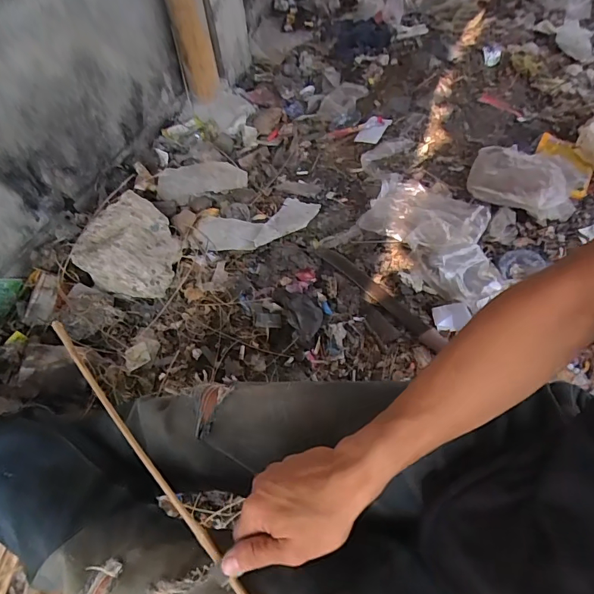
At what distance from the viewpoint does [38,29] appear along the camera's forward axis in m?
0.825

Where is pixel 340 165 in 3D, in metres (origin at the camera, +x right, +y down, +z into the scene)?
(0.112, -0.337, 1.117)

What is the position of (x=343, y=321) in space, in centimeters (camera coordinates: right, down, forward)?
(9.3, 4.9, 86.4)

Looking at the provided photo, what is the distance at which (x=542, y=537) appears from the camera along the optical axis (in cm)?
32.2

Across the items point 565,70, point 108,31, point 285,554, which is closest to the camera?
point 285,554

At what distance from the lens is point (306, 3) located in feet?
4.880

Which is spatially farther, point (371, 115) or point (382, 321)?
point (371, 115)

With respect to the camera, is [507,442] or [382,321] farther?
[382,321]

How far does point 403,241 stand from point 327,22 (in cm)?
100.4

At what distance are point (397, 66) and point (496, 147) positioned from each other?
44.6cm

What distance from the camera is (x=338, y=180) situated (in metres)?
1.093

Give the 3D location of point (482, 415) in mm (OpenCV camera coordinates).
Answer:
(163, 104, 381)

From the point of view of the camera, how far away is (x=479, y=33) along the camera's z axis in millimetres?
1390

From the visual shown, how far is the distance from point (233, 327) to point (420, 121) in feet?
2.450

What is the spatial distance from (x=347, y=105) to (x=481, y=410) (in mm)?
1085

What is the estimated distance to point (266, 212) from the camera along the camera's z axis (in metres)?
1.059

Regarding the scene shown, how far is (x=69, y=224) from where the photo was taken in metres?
0.962

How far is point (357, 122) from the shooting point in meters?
1.183

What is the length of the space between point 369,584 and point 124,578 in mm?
218

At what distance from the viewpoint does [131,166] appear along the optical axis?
1096 mm

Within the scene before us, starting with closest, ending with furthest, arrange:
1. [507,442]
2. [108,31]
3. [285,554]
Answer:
[285,554]
[507,442]
[108,31]

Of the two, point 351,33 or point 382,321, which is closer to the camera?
point 382,321

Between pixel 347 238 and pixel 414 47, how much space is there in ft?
2.526
